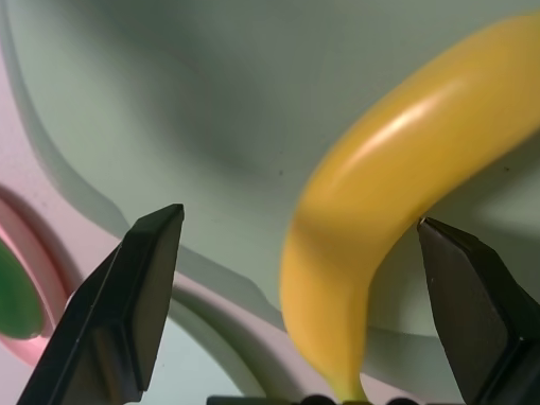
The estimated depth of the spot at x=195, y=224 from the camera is 21.4 cm.
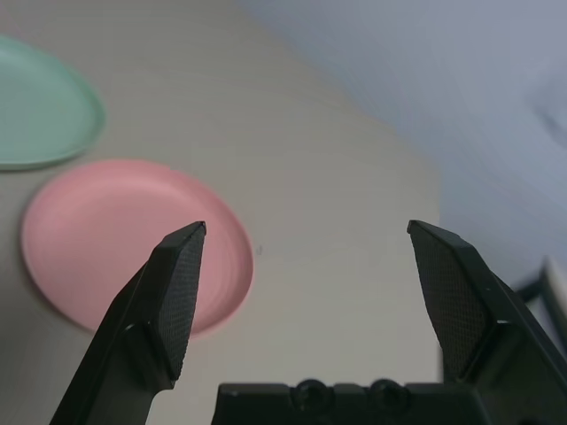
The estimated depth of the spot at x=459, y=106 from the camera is 75.9 cm.
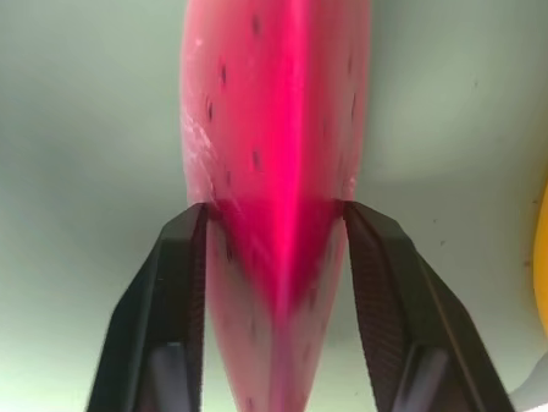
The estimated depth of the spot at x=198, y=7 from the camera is 11.9 cm.
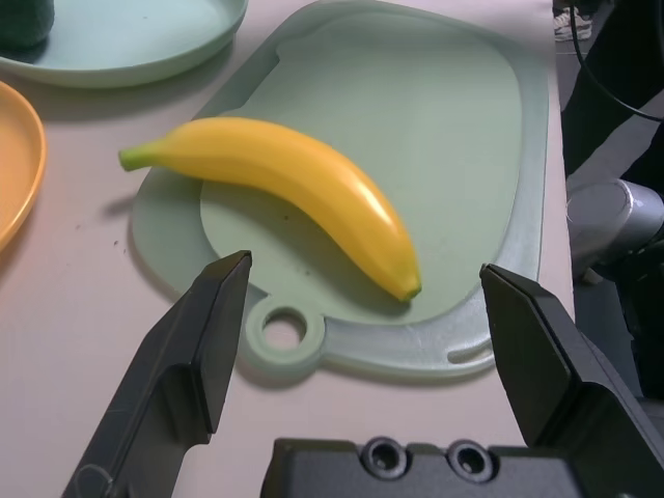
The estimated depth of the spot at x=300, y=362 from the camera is 16.6 cm.
